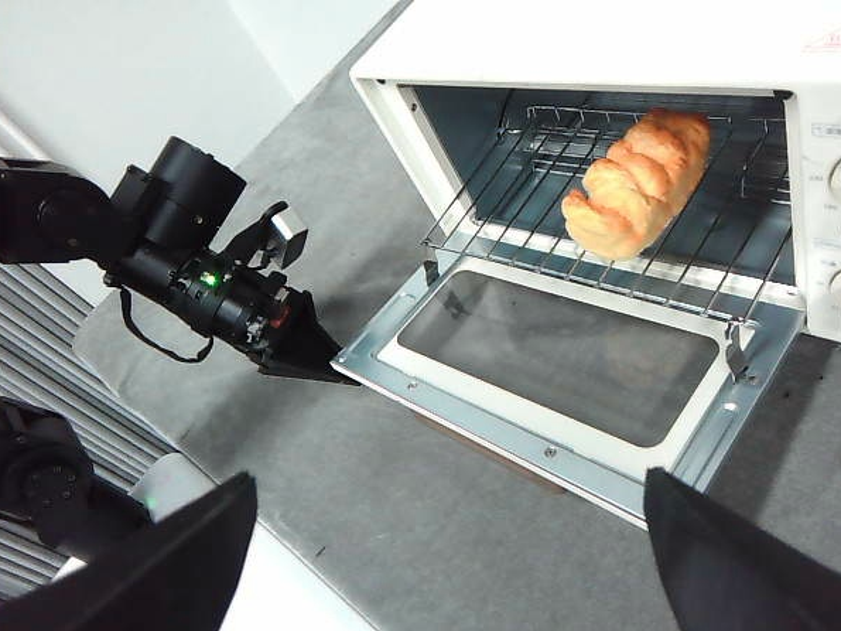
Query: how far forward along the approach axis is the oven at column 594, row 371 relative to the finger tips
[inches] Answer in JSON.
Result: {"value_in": 12.5}
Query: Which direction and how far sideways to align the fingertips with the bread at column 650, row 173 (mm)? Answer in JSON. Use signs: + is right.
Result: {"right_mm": 119}
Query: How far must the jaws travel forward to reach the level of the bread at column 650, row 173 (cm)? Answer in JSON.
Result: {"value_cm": 28.5}
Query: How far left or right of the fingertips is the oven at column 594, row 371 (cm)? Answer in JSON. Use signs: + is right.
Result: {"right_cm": 10.5}
